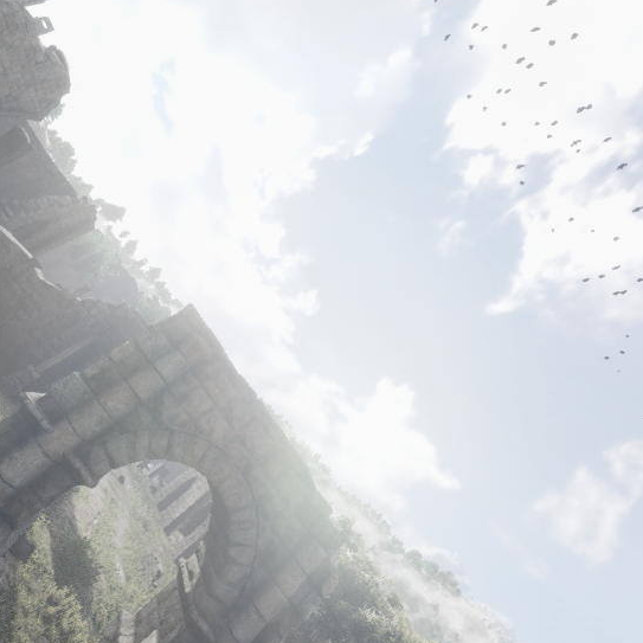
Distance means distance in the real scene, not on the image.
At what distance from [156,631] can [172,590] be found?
4.25 ft

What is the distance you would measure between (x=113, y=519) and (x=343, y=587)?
34.5ft

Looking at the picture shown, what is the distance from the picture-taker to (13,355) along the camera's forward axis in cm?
1555

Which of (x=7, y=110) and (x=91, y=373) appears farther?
(x=7, y=110)

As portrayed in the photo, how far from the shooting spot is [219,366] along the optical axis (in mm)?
8930

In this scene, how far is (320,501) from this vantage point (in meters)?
9.31

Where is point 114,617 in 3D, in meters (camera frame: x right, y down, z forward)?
(-5.74, 8.15, 9.71)

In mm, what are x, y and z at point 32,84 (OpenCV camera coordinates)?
(-10396, -8409, 13293)

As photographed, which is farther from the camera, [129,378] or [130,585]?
[130,585]

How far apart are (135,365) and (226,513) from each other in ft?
13.1

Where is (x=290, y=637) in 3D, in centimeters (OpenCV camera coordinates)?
(-159, 1526, 1750)

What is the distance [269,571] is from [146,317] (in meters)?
42.8

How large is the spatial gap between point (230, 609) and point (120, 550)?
27.4 ft

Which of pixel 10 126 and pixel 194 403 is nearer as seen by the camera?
pixel 194 403

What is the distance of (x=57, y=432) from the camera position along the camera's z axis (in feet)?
23.0

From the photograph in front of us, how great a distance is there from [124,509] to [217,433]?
15.1m

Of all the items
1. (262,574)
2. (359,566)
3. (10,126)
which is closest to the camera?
(262,574)

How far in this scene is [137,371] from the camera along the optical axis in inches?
318

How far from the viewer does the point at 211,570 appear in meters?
8.50

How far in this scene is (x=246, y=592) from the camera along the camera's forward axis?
808 centimetres

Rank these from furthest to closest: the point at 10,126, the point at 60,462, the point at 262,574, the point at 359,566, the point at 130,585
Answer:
the point at 10,126 → the point at 359,566 → the point at 130,585 → the point at 262,574 → the point at 60,462

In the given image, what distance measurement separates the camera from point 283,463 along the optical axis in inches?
359

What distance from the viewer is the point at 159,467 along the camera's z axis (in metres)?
38.8
